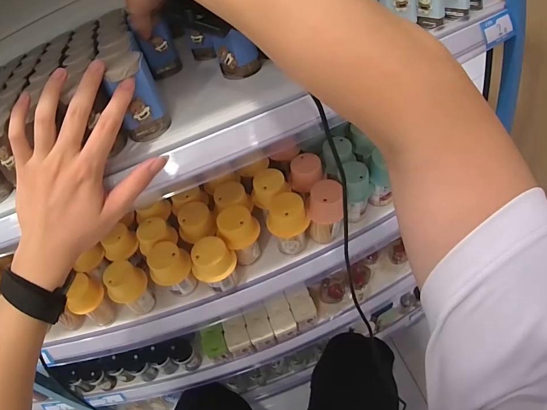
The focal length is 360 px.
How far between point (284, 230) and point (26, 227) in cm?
32.8

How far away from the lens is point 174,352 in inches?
26.35

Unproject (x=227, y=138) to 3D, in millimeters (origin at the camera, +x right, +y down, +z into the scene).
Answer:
(-43, -62, 329)

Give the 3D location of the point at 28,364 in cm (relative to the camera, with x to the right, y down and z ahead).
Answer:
(-20.1, 15.7, 23.9)

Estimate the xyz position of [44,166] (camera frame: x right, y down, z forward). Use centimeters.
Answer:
(-19.1, -2.7, 25.2)

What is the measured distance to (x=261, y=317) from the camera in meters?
0.708

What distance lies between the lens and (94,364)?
62.2cm

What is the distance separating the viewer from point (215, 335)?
2.281 feet

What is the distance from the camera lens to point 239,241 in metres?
0.496

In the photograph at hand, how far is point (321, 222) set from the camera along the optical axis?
510mm

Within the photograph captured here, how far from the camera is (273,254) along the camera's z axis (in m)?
0.557

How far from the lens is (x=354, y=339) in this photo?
3.302ft

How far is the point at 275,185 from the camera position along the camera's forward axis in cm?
52.9
